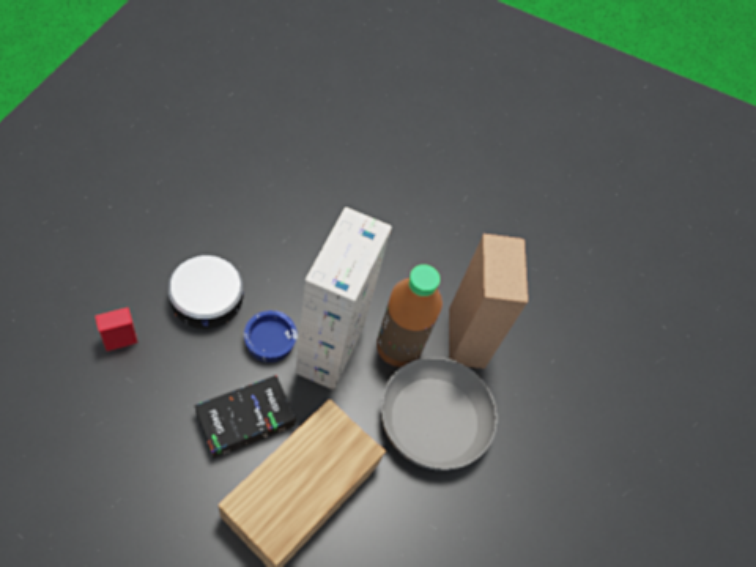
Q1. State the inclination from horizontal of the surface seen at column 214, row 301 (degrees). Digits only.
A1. 1

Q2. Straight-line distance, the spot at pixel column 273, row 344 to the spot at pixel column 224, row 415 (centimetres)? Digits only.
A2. 11.0

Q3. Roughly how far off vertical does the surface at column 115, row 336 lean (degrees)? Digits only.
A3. 0

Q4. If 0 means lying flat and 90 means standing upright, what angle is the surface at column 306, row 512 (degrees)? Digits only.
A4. 0

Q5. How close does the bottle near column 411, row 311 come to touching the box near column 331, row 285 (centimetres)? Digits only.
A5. 2.0

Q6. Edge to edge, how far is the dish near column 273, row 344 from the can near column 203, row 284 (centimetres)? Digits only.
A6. 2.1

